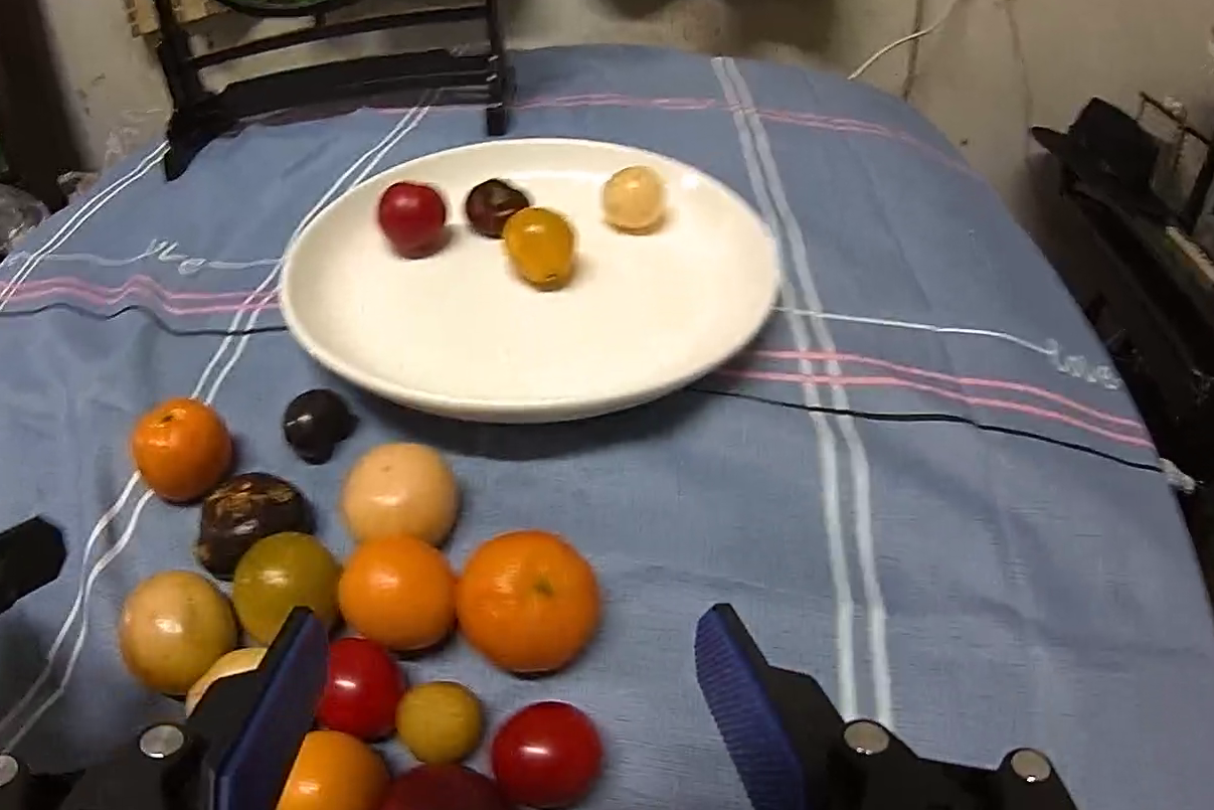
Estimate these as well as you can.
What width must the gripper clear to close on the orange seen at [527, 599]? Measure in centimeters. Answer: About 4.5 centimeters.
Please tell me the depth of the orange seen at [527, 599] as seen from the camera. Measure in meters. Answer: About 0.180 meters.
